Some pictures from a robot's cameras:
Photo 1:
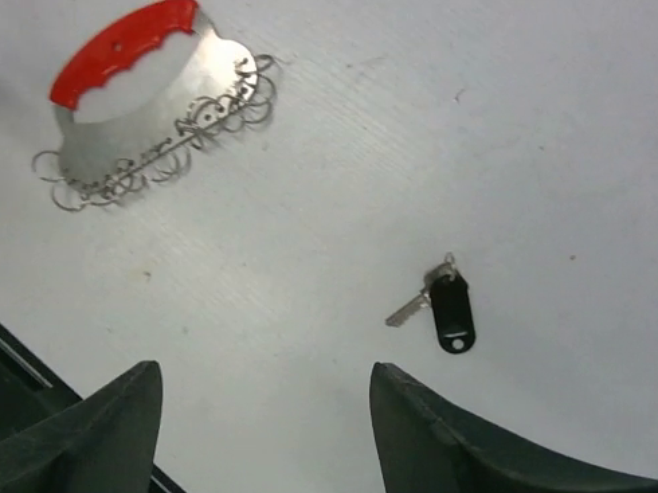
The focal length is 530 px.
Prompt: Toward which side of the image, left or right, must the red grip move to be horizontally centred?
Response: right

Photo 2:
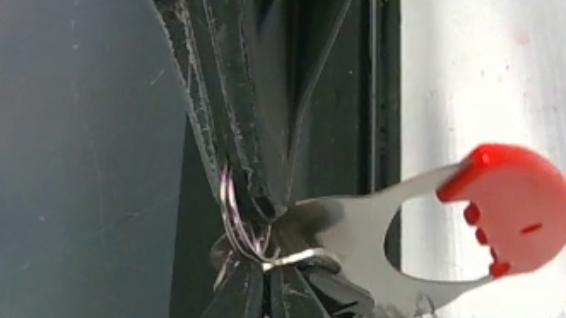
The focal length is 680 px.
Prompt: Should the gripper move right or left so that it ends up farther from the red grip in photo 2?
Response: left

